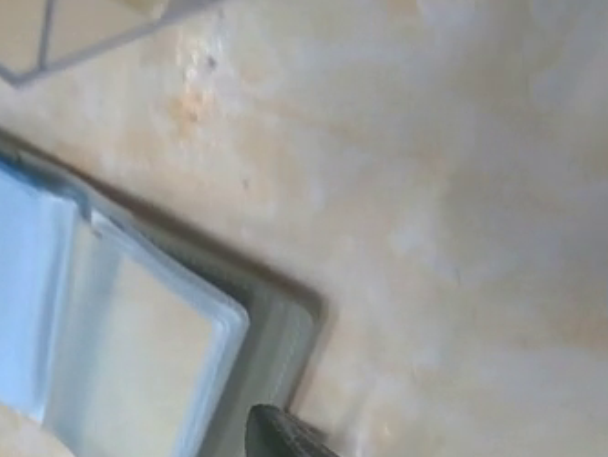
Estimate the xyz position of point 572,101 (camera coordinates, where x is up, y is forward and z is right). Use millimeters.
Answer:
(23, 166, 49)

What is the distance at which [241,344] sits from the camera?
0.22 metres

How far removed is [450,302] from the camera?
192 mm

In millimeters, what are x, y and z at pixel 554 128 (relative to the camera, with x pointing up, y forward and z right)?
(19, 169, 47)

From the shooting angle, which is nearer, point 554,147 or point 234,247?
point 554,147

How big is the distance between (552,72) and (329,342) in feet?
0.28

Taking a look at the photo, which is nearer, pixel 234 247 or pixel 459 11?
pixel 459 11

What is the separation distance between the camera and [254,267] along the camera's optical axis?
0.699 ft

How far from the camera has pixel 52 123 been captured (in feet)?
0.73

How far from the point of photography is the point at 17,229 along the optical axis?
0.23 metres

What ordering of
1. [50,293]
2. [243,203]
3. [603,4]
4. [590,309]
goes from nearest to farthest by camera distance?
[603,4]
[590,309]
[243,203]
[50,293]

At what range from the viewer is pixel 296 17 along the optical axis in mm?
182

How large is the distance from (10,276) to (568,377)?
0.16m

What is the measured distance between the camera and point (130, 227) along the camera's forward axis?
0.22 m

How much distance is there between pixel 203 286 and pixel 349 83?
64mm

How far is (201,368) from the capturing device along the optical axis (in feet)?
0.69

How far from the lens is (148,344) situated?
22.4 cm

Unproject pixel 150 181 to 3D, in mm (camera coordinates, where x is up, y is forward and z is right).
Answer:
(13, 216, -42)

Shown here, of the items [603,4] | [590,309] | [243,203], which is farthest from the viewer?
[243,203]

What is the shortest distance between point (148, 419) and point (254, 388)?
3.4cm

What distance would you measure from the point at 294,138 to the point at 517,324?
6.6 cm

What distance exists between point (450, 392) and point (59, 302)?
0.12 m

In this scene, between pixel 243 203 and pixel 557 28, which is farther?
pixel 243 203
